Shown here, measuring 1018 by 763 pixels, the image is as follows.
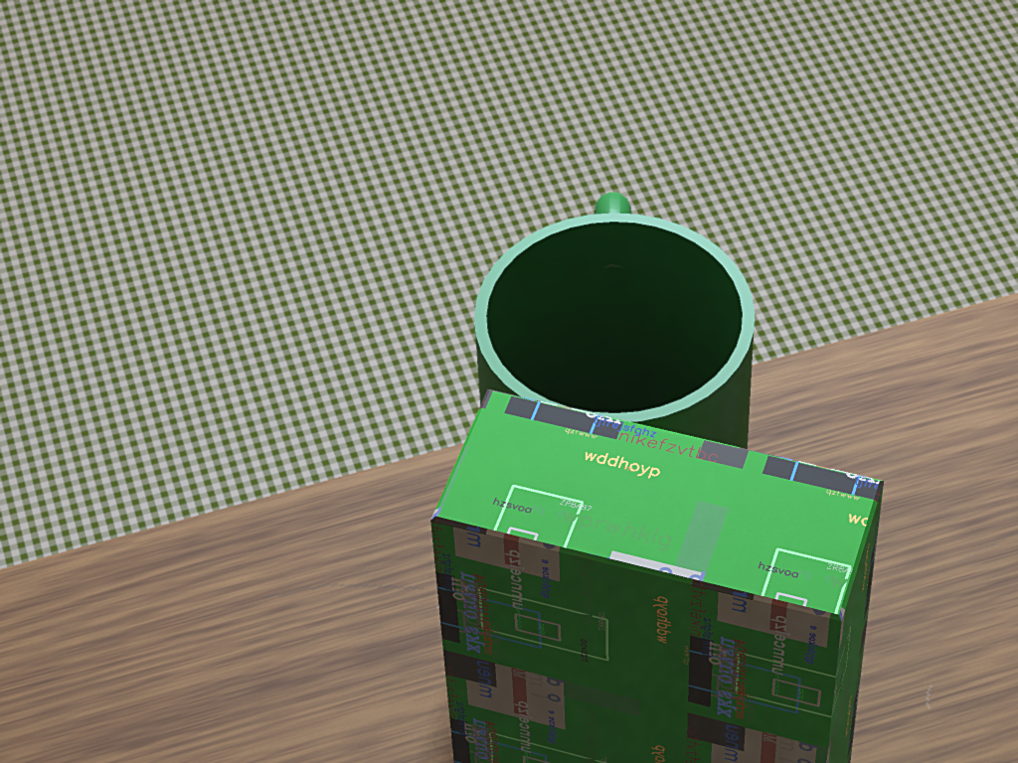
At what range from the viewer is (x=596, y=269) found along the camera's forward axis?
68.4 cm

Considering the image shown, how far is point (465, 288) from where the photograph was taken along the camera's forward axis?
1.711 meters

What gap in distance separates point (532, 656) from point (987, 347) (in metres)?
0.269

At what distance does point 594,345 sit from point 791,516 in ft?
0.617

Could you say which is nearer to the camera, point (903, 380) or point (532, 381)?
point (532, 381)

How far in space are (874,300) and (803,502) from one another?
3.869ft

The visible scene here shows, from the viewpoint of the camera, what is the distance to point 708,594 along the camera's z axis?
51.8 cm

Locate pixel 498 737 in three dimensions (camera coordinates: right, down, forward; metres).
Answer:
(-0.002, 0.079, 0.584)

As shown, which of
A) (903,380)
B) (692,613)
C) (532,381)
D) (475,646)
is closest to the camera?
(692,613)

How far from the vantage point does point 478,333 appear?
0.648m

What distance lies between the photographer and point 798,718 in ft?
1.772

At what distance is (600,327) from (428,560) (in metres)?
0.086

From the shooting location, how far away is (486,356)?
643 millimetres

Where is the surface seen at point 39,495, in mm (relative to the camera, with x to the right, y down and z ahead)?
(-287, 70, 1613)

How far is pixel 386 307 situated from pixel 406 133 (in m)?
0.159

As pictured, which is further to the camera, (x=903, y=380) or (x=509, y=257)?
(x=903, y=380)

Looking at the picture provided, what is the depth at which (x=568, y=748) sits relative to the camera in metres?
0.578

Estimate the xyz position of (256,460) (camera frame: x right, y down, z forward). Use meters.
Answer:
(-0.155, 0.049, 1.625)

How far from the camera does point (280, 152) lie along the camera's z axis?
1.797 meters

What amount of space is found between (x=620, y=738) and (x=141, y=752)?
0.583 feet

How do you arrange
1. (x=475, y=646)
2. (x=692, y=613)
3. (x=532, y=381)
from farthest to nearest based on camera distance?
(x=532, y=381)
(x=475, y=646)
(x=692, y=613)

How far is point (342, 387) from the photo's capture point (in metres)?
1.660

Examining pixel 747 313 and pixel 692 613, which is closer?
pixel 692 613
